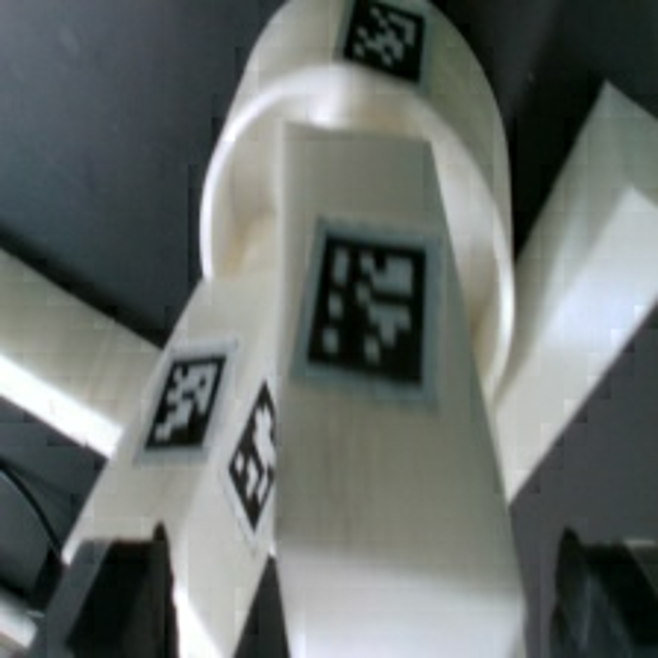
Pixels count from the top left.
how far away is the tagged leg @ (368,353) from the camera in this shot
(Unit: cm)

8.0 cm.

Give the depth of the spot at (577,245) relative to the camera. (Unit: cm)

12.9 cm.

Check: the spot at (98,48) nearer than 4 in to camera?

No.

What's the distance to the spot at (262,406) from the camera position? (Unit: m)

0.142 m.

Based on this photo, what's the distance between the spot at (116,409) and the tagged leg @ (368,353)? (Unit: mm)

170 mm.

